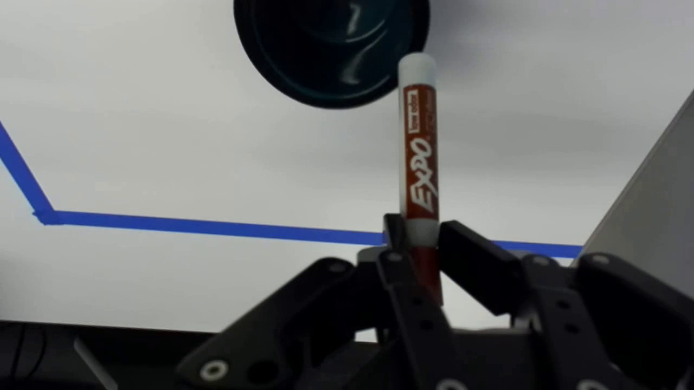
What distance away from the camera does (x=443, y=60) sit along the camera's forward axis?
0.319 metres

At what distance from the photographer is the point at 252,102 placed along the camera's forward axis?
13.83 inches

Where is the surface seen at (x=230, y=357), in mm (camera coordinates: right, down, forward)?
(-25, 34, 85)

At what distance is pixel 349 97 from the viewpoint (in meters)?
0.247

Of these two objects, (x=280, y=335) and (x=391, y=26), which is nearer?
(x=280, y=335)

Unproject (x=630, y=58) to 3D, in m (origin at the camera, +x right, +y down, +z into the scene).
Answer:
(0.220, -0.108, 0.311)

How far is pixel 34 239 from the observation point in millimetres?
495

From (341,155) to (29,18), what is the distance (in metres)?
0.272

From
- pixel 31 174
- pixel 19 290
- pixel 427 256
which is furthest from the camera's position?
pixel 19 290

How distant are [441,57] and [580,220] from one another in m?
0.255

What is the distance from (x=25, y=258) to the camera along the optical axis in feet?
1.721

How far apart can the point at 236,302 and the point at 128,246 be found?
0.543 feet

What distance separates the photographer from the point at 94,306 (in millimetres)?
603

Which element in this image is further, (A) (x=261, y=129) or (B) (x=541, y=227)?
(B) (x=541, y=227)

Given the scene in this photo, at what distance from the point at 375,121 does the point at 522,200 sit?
186 millimetres

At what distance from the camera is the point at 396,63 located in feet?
0.764

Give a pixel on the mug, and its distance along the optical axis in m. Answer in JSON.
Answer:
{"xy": [325, 43], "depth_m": 0.280}

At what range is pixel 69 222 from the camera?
47.2 centimetres
